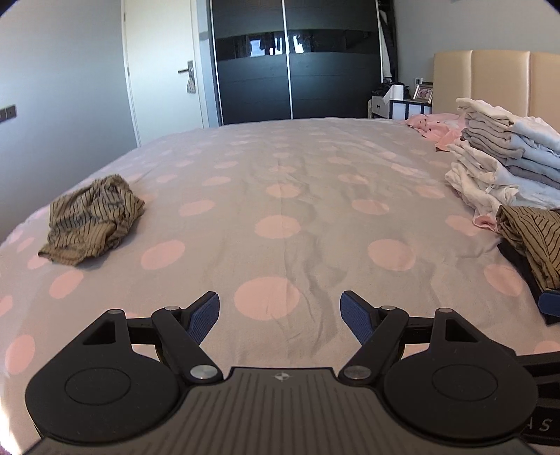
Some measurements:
[request] what depth is pixel column 451, row 173 at
Round it.
[reply] The depth is 51 cm.
[request] At what distance from the camera does pixel column 480, row 302 appear? Round it.
[reply] I'd estimate 24 cm.
[request] Please report the distance between the lens and the spotted bed at column 280, row 196. Round it.
[reply] Roughly 53 cm.
[request] I'm trying to figure out if pixel column 405, row 191 or pixel column 233, row 59 is closer to the camera. Which?
[reply] Pixel column 405, row 191 is closer to the camera.
[request] Find the distance between pixel column 233, row 59 and the spotted bed at column 280, row 196. Round it.
[reply] Approximately 229 cm.
[request] Compute the depth of pixel column 64, row 324 in camera coordinates. Round it.
[reply] Looks like 25 cm.
